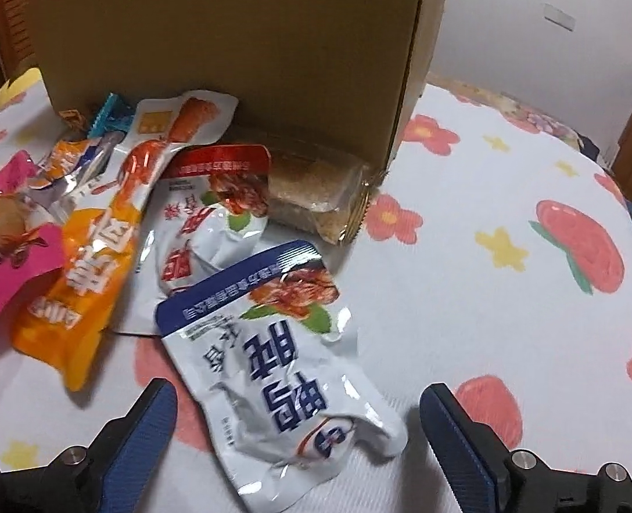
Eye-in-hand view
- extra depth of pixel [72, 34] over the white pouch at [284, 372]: 7.1 centimetres
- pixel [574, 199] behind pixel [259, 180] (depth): 7.6 centimetres
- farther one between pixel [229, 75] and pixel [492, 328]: pixel [229, 75]
